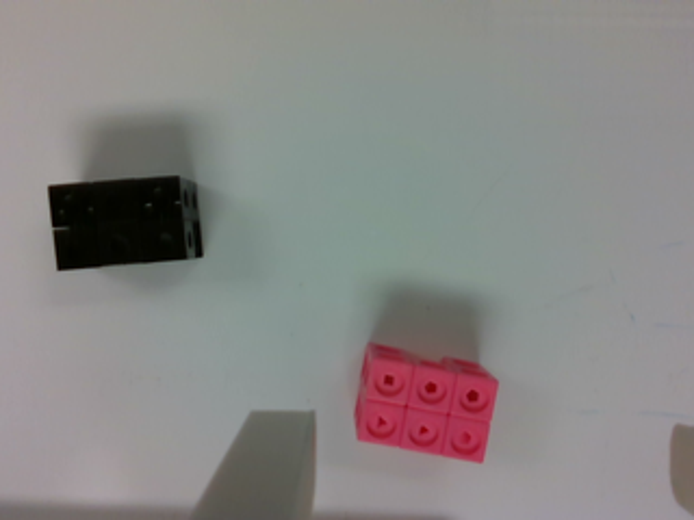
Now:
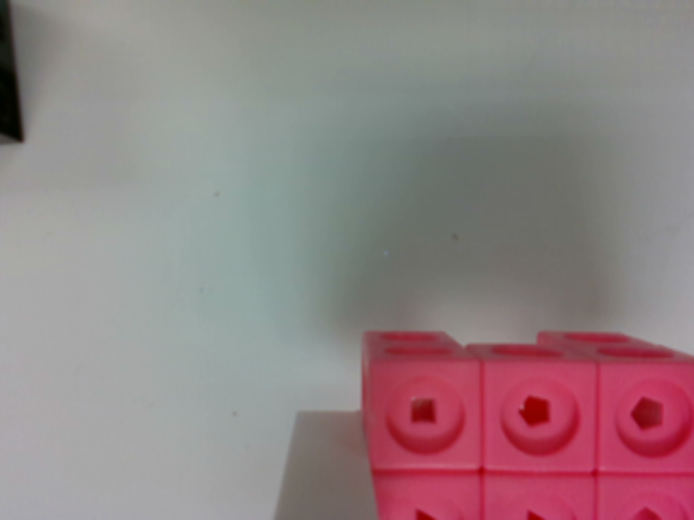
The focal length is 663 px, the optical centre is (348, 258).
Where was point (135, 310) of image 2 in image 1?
[257, 343]
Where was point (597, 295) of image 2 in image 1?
[501, 339]
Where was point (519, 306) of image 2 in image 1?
[459, 344]
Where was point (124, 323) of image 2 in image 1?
[251, 350]
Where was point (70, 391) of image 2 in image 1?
[223, 384]
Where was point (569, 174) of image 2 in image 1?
[487, 275]
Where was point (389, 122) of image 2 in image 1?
[391, 246]
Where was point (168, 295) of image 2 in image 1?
[274, 336]
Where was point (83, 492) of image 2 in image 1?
[229, 437]
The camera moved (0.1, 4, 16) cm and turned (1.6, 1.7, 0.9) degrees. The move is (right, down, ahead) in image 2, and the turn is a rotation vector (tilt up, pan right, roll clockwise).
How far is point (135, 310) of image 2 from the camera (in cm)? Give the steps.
Match in image 1: (257, 343)
Lens distortion: small
With the camera's turn undone = (257, 343) rotated by (-1.6, -1.7, -0.9) degrees = (238, 364)
Disparity in x = 238 - 135 = 103 px
Pixels from centre = 238 - 348 = -110 px
Depth = (focal length · move right - pixels from centre · move ahead) / disparity = (663 · 0.1 - (-110) · 16) / 103 = (66.3 - (-1760)) / 103 = 1826.3 / 103 = 17.7 cm
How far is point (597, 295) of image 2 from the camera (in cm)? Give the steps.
Match in image 1: (501, 339)
Lens distortion: small
With the camera's turn undone = (501, 339) rotated by (-1.6, -1.7, -0.9) degrees = (482, 355)
Disparity in x = 482 - 597 = -115 px
Pixels from centre = 482 - 348 = 134 px
Depth = (focal length · move right - pixels from centre · move ahead) / disparity = (663 · 0.1 - 134 · 16) / (-115) = (66.3 - 2144) / (-115) = -2077.7 / (-115) = 18.1 cm
